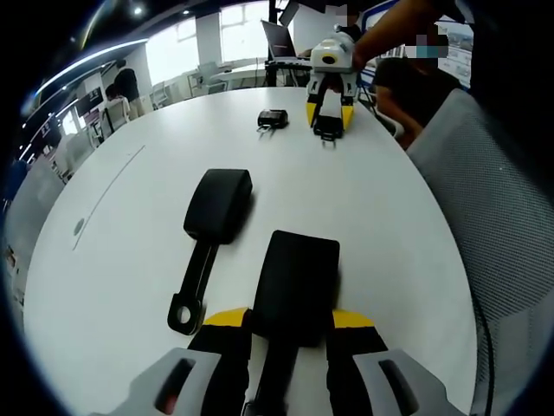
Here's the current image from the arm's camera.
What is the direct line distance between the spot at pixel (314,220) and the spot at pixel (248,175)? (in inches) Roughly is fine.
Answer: 3 inches
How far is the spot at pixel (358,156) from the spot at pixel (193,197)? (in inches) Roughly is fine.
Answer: 9 inches
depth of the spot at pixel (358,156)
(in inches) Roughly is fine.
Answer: 9 inches
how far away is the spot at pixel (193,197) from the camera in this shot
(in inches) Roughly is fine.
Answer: 6 inches
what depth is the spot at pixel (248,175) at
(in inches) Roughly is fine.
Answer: 7 inches
